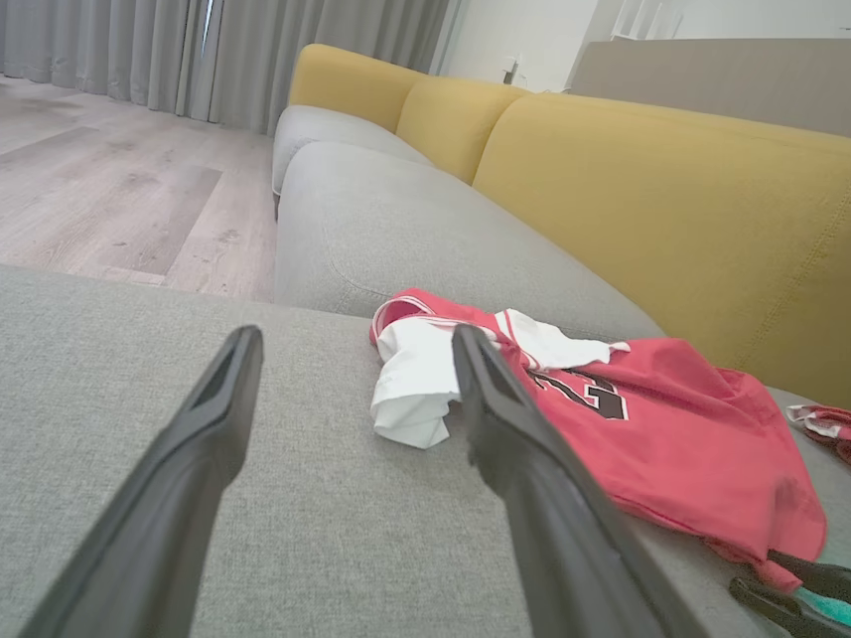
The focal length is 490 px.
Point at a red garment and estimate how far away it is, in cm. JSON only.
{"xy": [668, 422], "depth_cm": 36.3}
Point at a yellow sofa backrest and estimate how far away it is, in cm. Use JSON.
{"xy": [775, 234], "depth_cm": 65.9}
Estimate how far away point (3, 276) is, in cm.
34.0
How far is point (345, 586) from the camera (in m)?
0.185
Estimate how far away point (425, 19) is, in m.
3.230
